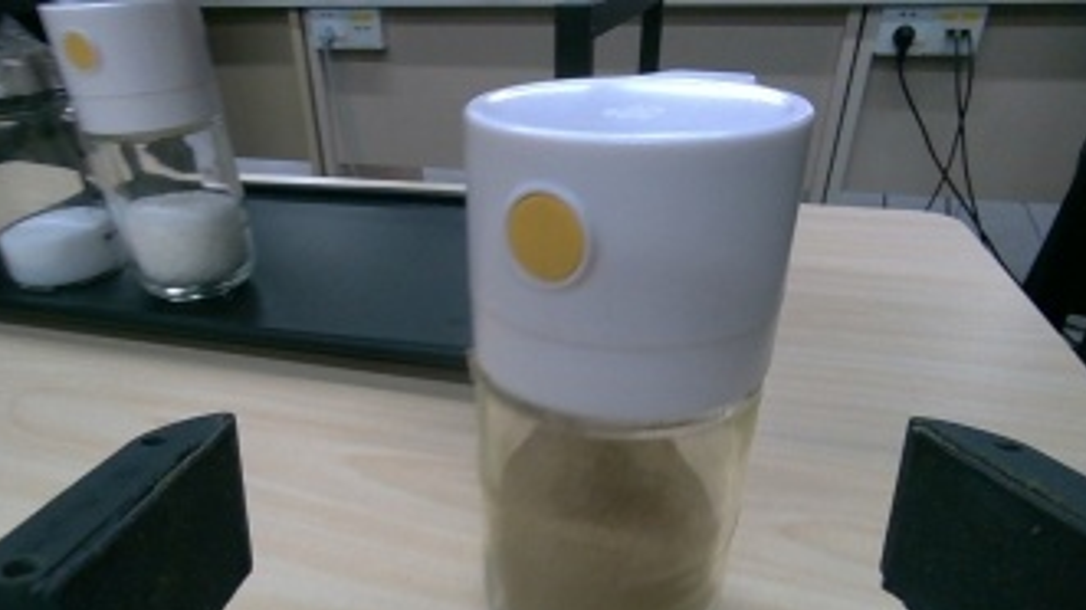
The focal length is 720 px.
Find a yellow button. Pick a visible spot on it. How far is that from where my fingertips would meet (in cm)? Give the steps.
Where the fingertips would meet: pixel (553, 435), depth ≈ 11.2 cm
Yellow button: pixel (543, 227), depth ≈ 11.1 cm
Ahead = object depth − fingertip depth = 11.1 − 11.2 = -0.1 cm
Right of the fingertips ≈ -0.2 cm
Down from the fingertips ≈ -3.2 cm
Straight-line distance = √(ahead² + right² + down²) = √((-0.1)² + (-0.2)² + (-3.2)²) = 3.2 cm
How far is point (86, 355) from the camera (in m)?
0.327
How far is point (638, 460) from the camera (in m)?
0.131
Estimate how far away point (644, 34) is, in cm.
37.2
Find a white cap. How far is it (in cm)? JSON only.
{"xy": [634, 172], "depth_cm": 10.3}
